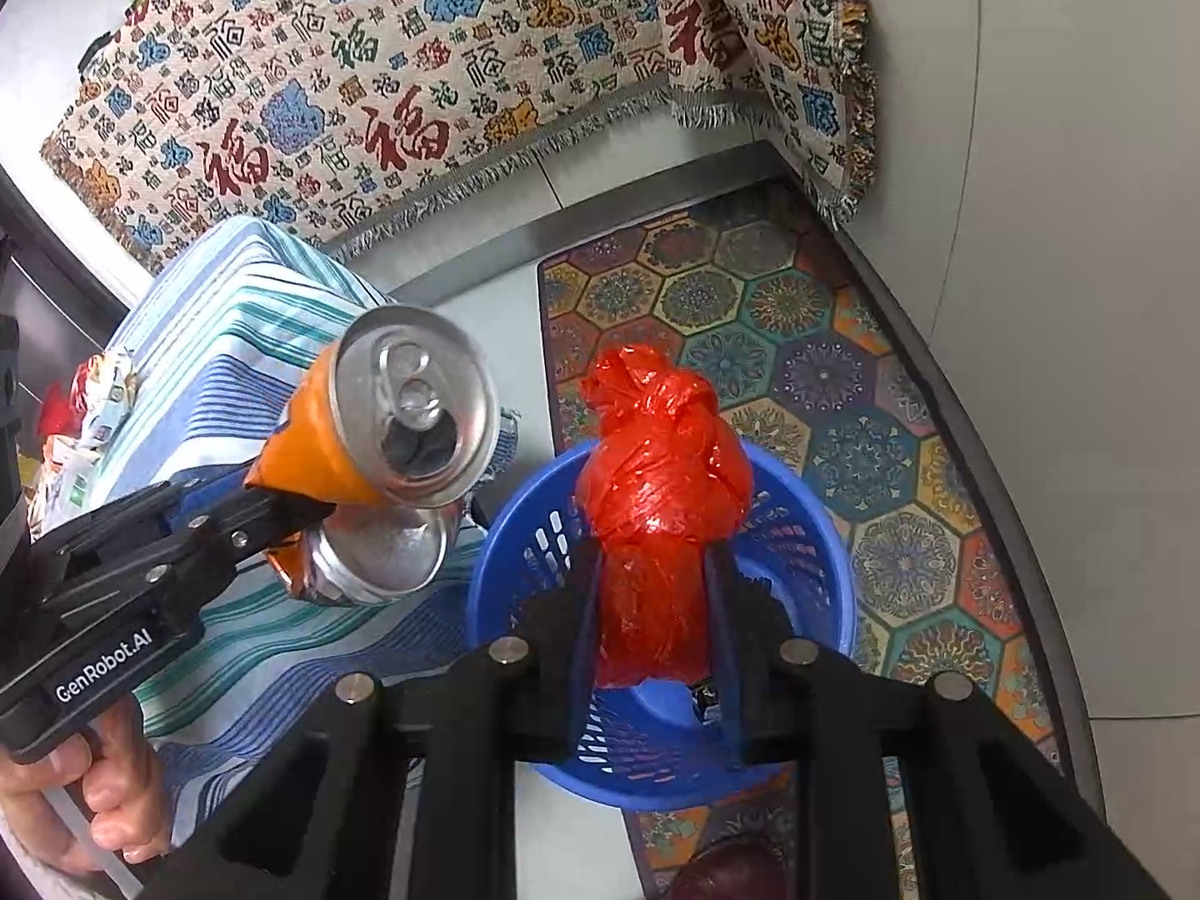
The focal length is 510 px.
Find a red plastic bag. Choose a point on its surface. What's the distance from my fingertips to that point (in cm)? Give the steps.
Where the fingertips would meet: pixel (654, 557), depth ≈ 12.9 cm
Red plastic bag: pixel (667, 481), depth ≈ 11.6 cm
Forward = object depth − fingertip depth = 11.6 − 12.9 = -1.3 cm
Right of the fingertips ≈ 0.3 cm
Down from the fingertips ≈ -2.2 cm
Distance = √(forward² + right² + down²) = √((-1.3)² + 0.3² + (-2.2)²) = 2.6 cm
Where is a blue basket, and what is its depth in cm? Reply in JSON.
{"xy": [643, 752], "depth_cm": 34.0}
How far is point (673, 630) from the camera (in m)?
0.102
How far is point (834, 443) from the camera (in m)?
0.571
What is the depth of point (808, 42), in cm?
34.4
